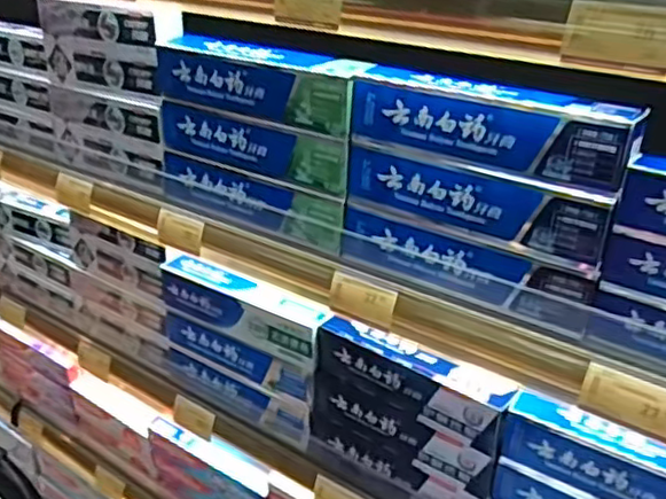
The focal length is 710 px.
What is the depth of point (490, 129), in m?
0.528
